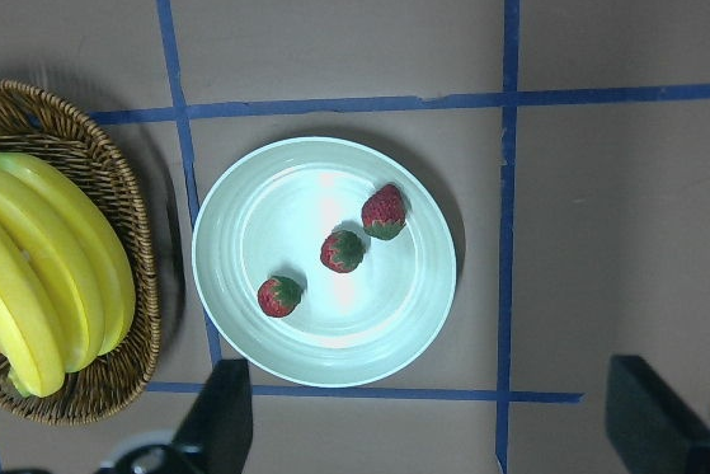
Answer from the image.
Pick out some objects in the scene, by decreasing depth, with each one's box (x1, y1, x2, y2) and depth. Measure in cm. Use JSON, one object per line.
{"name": "light blue plate", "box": [192, 137, 456, 386], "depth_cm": 44.8}
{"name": "red strawberry", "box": [257, 276, 302, 318], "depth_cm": 44.1}
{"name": "red strawberry", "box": [320, 230, 365, 273], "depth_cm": 42.1}
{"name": "red strawberry", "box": [361, 184, 406, 240], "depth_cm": 40.5}

